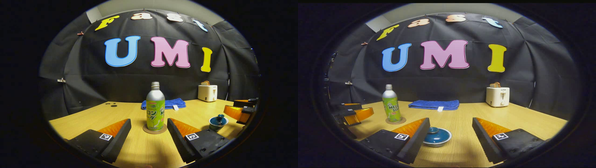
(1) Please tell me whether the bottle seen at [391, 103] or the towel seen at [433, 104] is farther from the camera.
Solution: towel
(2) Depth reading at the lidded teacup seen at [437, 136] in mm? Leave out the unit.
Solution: 157
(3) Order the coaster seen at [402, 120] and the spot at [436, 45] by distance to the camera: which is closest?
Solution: coaster seen at [402, 120]
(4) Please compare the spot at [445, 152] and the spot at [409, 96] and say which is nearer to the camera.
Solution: spot at [445, 152]
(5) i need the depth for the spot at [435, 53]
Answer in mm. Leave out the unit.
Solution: 620
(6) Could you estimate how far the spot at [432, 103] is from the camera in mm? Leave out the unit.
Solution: 628
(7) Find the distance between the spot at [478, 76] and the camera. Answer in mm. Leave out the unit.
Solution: 640
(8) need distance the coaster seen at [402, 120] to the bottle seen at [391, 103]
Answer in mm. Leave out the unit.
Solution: 103
